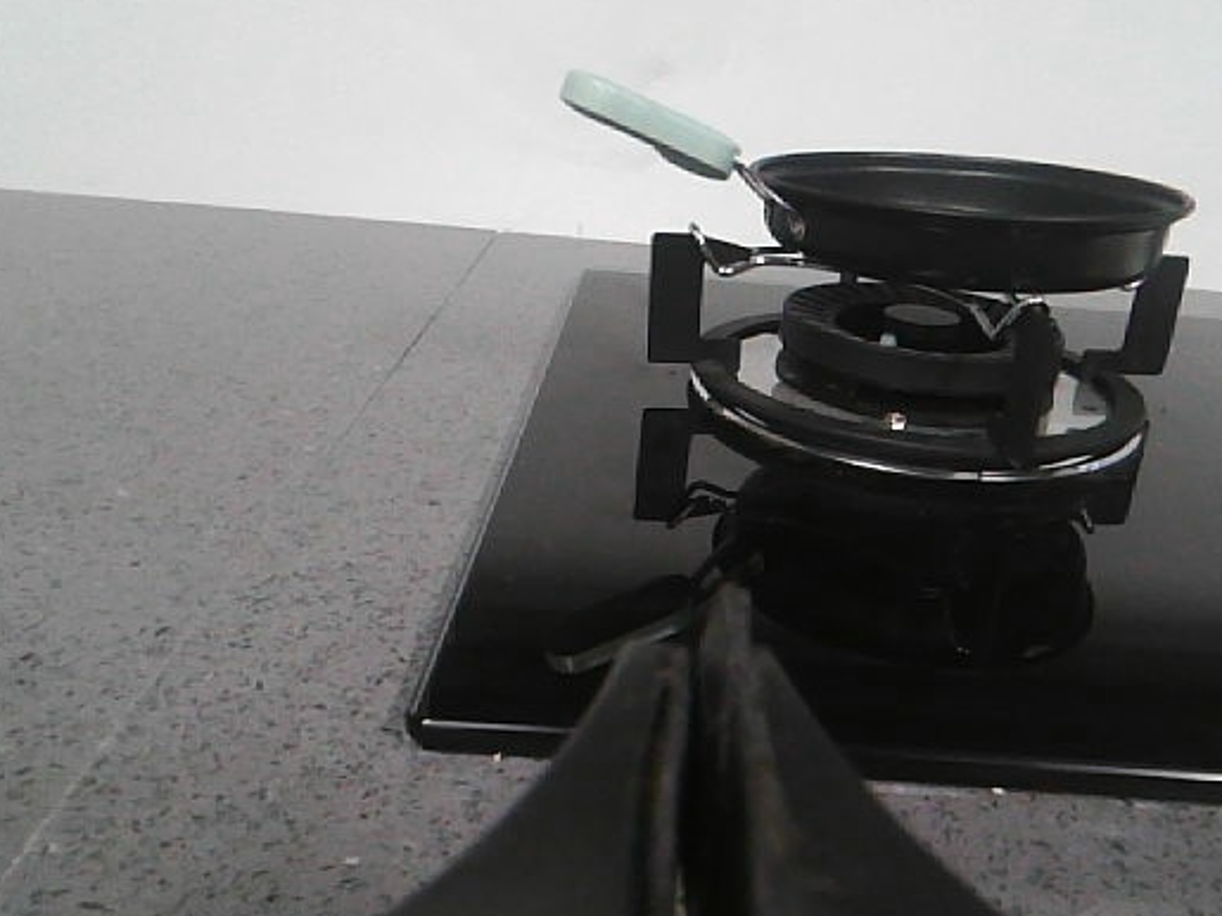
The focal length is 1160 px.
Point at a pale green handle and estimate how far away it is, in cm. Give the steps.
Pixel: (698, 148)
Opposite edges: (564, 81), (734, 166)
Size in pixels = √((734 − 564)² + (166 − 81)²) = 190 px
True size ≈ 6.3 cm
Depth = focal length × true size ÷ size in pixels = 1160 × 6.3 ÷ 190 = 38.5 cm
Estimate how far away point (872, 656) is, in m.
0.289
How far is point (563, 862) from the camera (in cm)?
7.6
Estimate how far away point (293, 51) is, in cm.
67.6
